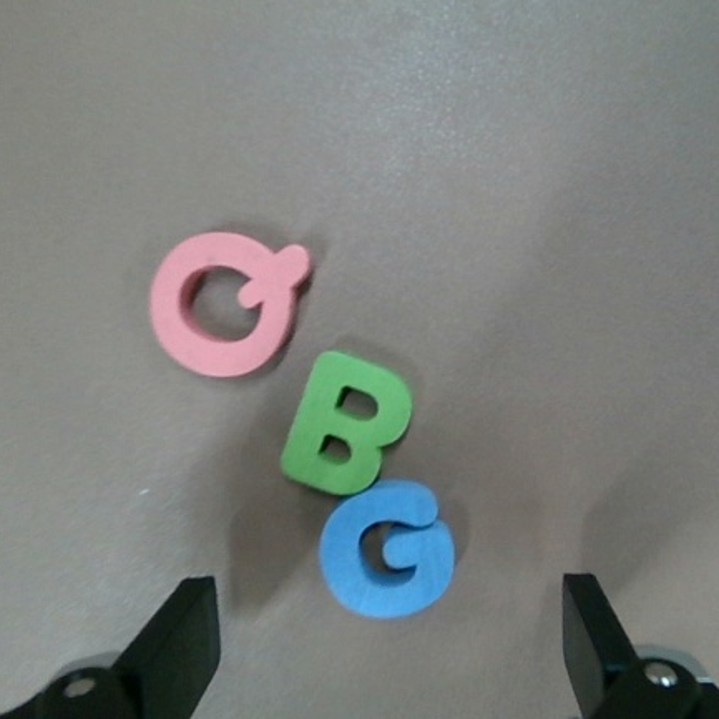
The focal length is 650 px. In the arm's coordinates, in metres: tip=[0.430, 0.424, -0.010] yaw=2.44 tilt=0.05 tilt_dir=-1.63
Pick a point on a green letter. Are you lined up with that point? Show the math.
Green letter: at (337, 372)
Spot straight below the gripper: (389, 591)
Gap right in the picture ~ -0.010 m
Gap up in the picture ~ 0.058 m
Picture right, in the arm's axes = (cos(yaw), sin(yaw)) = (cos(2.44), sin(2.44)) = (-0.764, 0.645)
Picture up, in the arm's axes = (-sin(yaw), cos(yaw)) = (-0.645, -0.764)
Move = gap right * picture right + gap up * picture up = -0.010 * (-0.764, 0.645) + 0.058 * (-0.645, -0.764) = (-0.030, -0.051) m
New position = tip + move = (0.430, 0.424) + (-0.030, -0.051) = (0.400, 0.373) m
Distance to move = sqrt((-0.030)**2 + (-0.051)**2) = 0.059 m
Lined up (within 0.02 m)? 0.059 >= 0.02, so no
